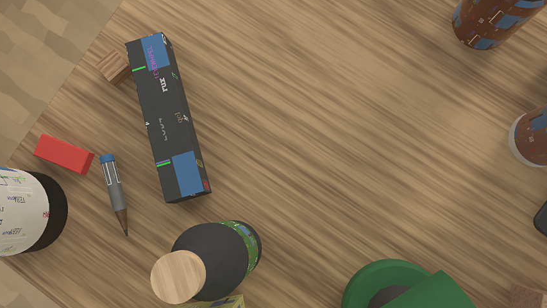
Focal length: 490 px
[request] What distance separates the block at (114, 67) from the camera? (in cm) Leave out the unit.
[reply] 53.0
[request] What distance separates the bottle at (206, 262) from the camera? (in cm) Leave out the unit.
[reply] 31.9
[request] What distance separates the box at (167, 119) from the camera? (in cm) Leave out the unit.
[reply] 50.4
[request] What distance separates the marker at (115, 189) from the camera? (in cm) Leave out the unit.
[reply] 52.3
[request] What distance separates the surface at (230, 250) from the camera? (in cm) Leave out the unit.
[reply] 36.7
